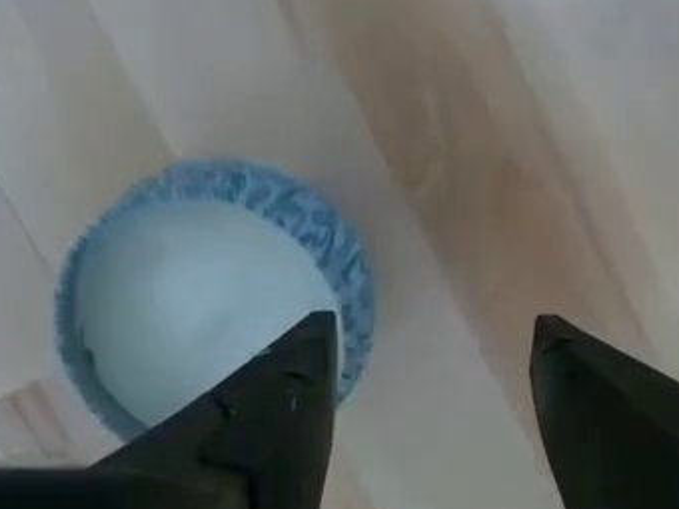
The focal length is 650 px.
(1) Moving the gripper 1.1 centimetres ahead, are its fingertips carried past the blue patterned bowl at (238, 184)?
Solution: No
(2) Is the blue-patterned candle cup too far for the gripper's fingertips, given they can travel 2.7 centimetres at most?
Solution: Yes
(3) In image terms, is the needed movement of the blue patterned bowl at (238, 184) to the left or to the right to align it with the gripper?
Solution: Right
